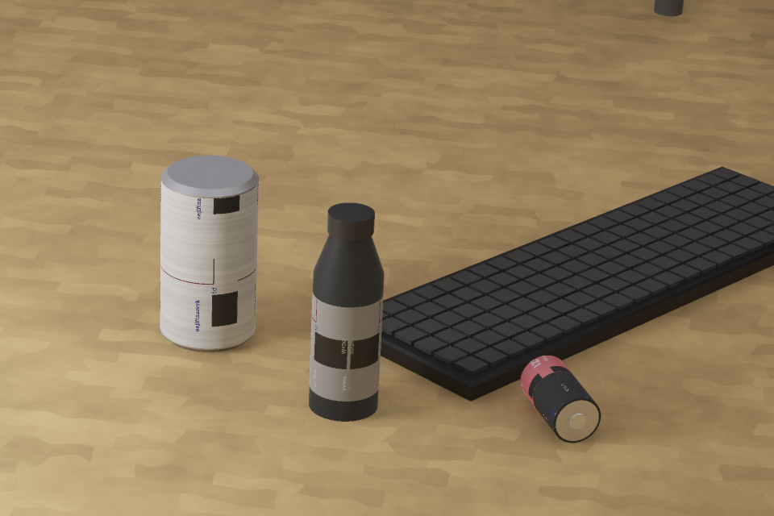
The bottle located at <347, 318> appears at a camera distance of 152 cm.
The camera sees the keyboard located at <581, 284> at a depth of 171 cm.
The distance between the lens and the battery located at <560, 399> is 153 cm.
